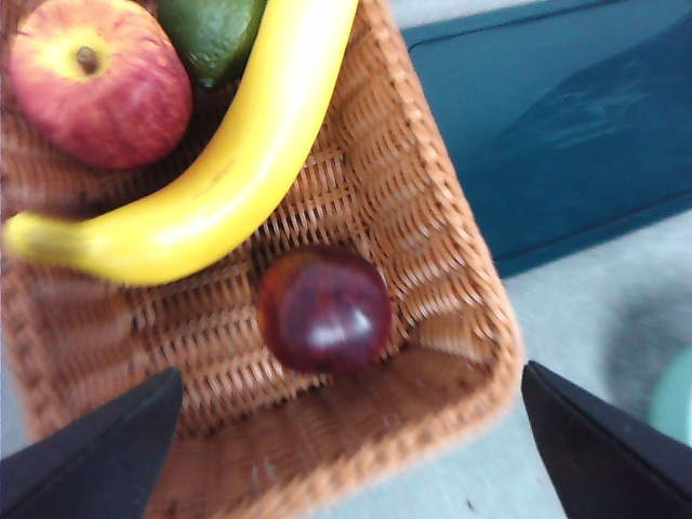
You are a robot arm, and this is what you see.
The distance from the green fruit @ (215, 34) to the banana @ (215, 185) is 3 inches.
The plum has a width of 2 inches.
